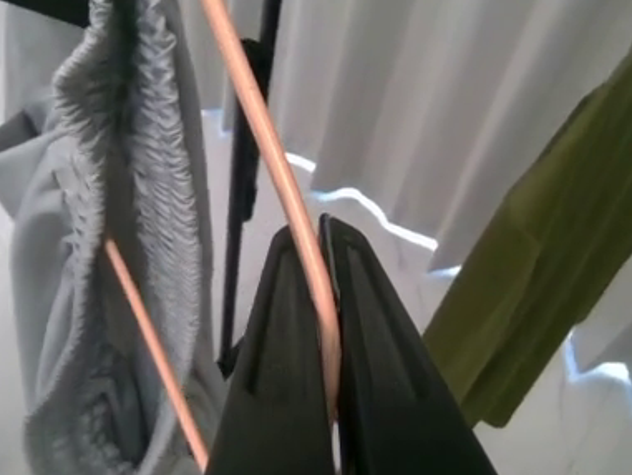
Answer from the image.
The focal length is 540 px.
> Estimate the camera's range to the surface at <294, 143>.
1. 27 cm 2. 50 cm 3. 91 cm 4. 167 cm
4
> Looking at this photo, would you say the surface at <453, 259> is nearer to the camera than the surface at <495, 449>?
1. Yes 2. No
2
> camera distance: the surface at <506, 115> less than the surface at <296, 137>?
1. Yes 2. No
1
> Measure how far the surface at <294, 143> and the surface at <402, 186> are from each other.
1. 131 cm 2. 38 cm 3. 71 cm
2
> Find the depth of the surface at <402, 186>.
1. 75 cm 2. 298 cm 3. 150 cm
3
